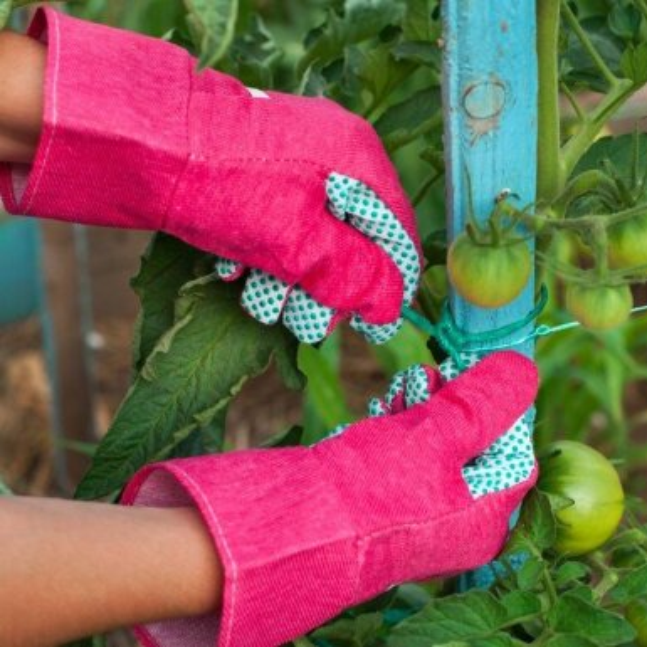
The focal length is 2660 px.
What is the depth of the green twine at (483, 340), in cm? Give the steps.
Opposite edges: (403, 318), (547, 296)
Actual span ≈ 7.5 cm
Span in pixels = √((547 − 403)² + (318 − 296)²) = 146 px
Depth = focal length × actual span / span in pixels = 2660 × 7.5 / 146 = 136.6 cm
